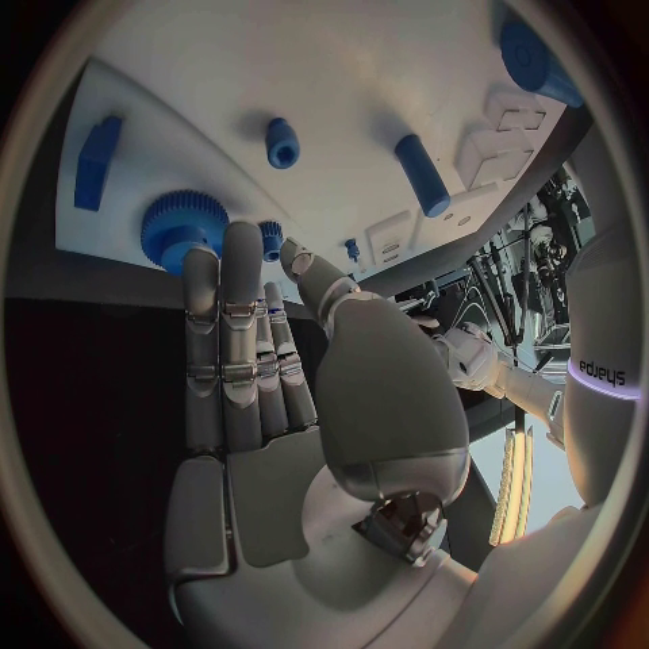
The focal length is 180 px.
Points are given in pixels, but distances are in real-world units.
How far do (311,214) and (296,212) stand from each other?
14 millimetres

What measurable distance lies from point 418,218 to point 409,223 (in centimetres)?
1.6

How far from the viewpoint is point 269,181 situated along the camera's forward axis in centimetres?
8.5

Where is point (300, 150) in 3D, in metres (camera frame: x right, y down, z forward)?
(-0.009, -0.068, 0.073)

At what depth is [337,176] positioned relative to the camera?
3.84 inches

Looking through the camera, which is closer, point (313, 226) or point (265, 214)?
point (265, 214)

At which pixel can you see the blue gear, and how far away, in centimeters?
(176,227), 7.9 centimeters

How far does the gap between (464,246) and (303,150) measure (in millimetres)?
457

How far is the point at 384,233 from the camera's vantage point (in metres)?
0.184

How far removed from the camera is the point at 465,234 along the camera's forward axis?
0.257m

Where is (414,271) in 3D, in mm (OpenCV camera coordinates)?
(239, -108, 414)

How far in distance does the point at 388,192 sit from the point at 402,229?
0.066 meters

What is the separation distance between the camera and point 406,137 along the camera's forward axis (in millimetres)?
73

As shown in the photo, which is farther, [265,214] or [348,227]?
[348,227]

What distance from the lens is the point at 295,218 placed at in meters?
0.128

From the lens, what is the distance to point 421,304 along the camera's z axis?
1471mm

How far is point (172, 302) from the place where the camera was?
0.599 feet

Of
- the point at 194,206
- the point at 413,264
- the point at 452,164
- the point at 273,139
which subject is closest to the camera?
the point at 273,139
